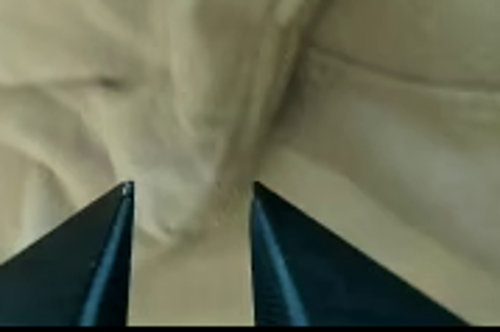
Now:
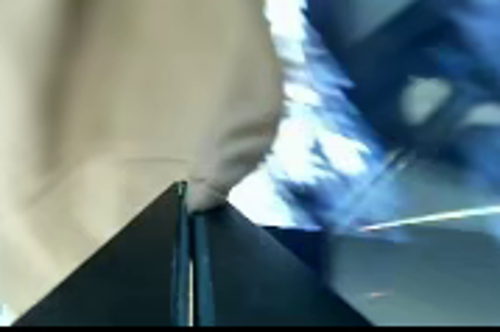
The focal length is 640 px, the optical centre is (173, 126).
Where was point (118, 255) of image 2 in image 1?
on the gripper
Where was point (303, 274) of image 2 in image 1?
on the gripper
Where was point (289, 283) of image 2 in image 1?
on the gripper
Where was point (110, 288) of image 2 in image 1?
on the gripper
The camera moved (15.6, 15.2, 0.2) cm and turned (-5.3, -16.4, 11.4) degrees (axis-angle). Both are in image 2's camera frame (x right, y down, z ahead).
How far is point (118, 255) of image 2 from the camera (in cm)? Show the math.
Match in image 1: it moves with the camera, so can't triangulate
Depth by eye ≈ 12.1 cm
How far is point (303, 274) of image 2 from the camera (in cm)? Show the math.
Match in image 1: it moves with the camera, so can't triangulate
Depth by eye ≈ 11.4 cm
